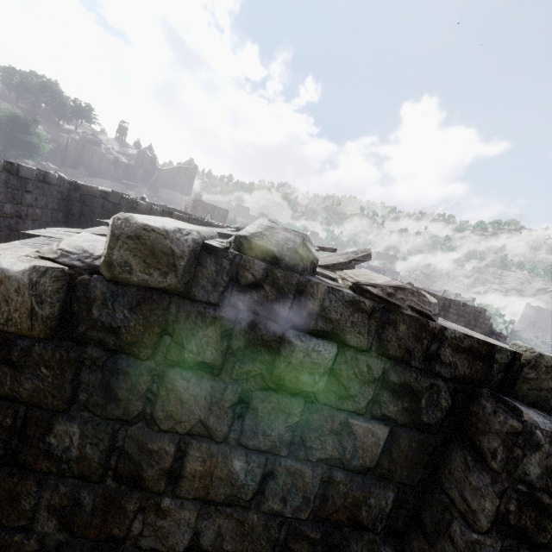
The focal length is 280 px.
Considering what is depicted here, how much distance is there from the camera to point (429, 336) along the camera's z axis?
70.9 inches

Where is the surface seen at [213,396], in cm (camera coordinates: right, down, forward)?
(-39, 75, 173)

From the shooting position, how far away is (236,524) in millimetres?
1896

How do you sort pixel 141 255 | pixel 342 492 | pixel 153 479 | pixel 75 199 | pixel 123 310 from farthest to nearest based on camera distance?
pixel 75 199 → pixel 342 492 → pixel 153 479 → pixel 123 310 → pixel 141 255

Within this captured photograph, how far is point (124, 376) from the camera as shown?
1664 millimetres

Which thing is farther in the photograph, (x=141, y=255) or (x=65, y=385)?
(x=65, y=385)

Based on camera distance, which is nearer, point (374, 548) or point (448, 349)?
point (448, 349)

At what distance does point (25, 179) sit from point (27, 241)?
3.72 meters

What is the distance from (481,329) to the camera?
2334cm

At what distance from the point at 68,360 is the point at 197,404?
80 centimetres

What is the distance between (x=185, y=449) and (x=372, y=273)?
1704mm

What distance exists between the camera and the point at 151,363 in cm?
166

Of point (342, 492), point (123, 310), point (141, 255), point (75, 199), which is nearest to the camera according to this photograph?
point (141, 255)

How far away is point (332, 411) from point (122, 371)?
4.39 ft

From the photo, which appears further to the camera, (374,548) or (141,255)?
(374,548)

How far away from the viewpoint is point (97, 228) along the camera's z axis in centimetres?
841

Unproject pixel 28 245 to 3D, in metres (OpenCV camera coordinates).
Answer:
(-5.23, -0.65, 5.82)

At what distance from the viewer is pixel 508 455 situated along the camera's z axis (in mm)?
1598

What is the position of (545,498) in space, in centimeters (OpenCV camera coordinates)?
(161, 133, 164)

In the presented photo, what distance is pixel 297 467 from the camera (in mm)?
1856

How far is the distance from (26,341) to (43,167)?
7830 centimetres

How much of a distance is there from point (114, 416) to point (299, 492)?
1326mm

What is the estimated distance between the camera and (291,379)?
1.71m
